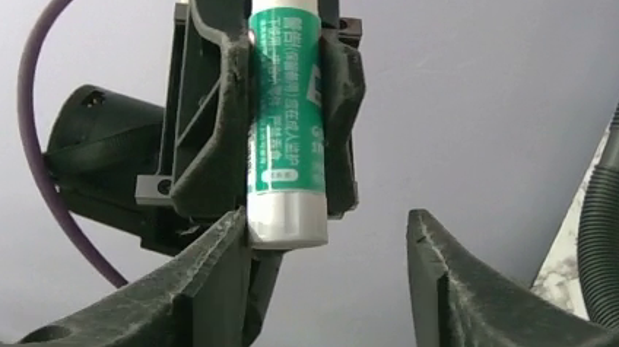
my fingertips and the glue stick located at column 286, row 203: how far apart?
2.0 centimetres.
